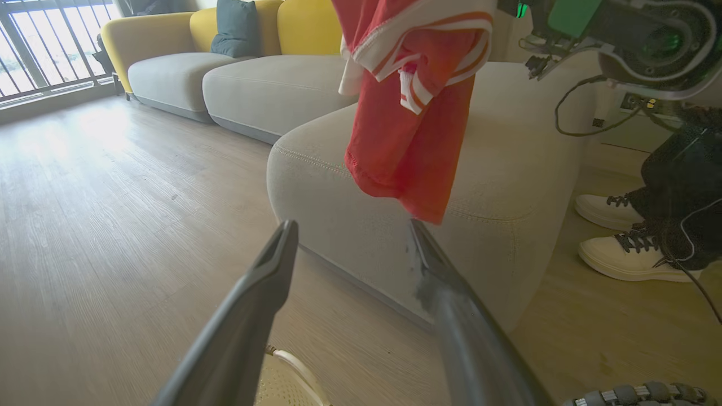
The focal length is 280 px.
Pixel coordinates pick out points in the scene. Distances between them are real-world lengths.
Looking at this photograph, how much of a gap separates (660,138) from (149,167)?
2355 mm

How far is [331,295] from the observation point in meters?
0.676

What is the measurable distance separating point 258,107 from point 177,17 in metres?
1.710

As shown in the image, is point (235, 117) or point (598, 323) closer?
point (598, 323)

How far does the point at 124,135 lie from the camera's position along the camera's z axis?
5.533 feet

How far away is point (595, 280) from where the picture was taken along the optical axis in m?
0.686

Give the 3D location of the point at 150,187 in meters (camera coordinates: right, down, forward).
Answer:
(-0.868, -0.032, 1.135)

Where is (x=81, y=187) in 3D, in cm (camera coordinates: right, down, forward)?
(-121.6, -3.4, 116.6)

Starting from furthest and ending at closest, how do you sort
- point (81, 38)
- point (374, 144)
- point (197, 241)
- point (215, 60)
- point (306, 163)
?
point (81, 38) → point (215, 60) → point (197, 241) → point (306, 163) → point (374, 144)

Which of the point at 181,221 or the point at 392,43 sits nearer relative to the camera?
the point at 392,43

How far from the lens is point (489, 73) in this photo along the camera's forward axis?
0.906 m

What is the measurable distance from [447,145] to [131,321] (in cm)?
79.6

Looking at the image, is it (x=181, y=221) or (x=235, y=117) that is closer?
(x=181, y=221)

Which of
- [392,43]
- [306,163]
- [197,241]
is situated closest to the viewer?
[392,43]

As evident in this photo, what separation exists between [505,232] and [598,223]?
2.429 feet

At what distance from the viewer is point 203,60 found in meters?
1.666

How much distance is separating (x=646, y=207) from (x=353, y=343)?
2.782 feet

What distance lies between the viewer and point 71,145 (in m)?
1.604

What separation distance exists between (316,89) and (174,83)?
46.29 inches

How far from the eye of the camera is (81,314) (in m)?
0.648

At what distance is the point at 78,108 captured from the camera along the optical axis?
7.712 feet

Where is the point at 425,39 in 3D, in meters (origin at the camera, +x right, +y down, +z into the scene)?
(0.039, -0.090, 0.158)

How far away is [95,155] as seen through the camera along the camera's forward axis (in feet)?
4.738
